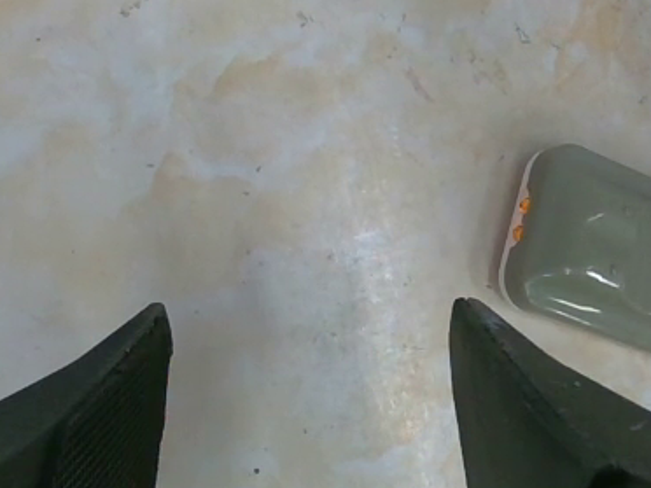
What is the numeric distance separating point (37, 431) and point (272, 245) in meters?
0.118

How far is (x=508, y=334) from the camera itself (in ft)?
0.415

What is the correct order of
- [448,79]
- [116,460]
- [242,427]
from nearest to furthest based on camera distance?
[116,460] → [242,427] → [448,79]

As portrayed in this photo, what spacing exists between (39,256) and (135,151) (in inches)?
1.36

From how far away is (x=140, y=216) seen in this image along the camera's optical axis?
188 millimetres

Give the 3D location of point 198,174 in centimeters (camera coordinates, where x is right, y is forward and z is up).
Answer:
(-3.3, 19.3, 1.8)

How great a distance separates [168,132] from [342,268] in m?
0.058

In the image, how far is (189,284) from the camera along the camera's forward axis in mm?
192

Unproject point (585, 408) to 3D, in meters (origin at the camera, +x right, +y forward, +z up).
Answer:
(0.032, 0.094, -0.020)

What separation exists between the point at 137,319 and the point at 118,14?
0.299 feet

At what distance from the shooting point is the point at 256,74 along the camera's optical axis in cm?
19.9

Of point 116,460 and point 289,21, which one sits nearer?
point 116,460

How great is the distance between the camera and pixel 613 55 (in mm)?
236

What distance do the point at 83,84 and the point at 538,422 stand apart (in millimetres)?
140

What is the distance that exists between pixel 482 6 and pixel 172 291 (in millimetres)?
122

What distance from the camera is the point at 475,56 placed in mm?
220

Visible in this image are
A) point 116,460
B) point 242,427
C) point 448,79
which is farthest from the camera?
point 448,79

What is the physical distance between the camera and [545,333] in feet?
0.737

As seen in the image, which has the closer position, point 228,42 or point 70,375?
point 70,375

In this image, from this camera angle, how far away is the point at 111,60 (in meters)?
0.187

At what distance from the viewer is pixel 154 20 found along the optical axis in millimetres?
191

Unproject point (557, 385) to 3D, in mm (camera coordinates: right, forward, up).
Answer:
(31, 103, -19)
